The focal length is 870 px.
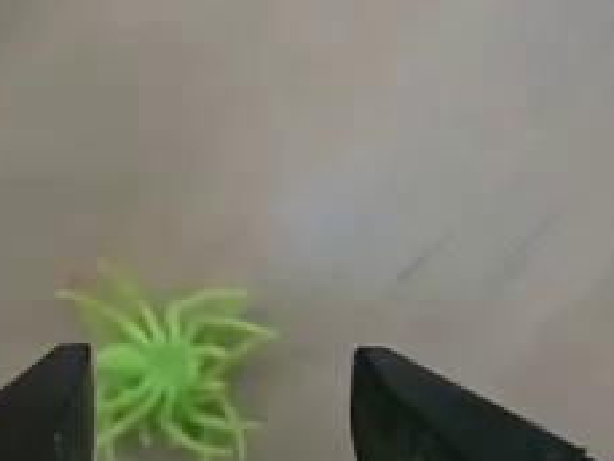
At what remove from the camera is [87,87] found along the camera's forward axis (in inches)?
5.12

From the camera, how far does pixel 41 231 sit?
129 millimetres

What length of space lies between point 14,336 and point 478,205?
0.253 ft

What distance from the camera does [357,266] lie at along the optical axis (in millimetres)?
143

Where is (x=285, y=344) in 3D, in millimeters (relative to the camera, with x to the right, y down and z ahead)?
(-4, 18, 140)

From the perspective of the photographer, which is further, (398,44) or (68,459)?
(398,44)

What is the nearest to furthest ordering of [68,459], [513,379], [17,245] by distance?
[68,459], [17,245], [513,379]

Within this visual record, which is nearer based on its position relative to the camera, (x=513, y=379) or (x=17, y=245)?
(x=17, y=245)

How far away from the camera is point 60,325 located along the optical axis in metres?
0.130

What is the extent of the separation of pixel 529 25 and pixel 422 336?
54 mm

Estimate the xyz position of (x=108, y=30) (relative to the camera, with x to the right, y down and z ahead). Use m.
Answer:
(-0.031, -0.031, 0.131)

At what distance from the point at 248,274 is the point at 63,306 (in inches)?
1.16

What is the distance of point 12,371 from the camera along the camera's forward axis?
128 millimetres

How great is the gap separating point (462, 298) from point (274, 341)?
3.2cm

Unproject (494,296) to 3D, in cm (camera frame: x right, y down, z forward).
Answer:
(3.0, 1.1, 14.9)

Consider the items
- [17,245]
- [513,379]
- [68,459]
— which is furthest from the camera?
[513,379]

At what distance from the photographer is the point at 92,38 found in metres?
0.130

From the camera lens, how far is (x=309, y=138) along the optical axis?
14.0 centimetres

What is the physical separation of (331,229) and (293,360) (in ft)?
0.071

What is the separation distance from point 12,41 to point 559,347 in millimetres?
101

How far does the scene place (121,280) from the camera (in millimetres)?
132

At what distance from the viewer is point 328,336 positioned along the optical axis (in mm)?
142

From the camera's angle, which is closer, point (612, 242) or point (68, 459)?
point (68, 459)
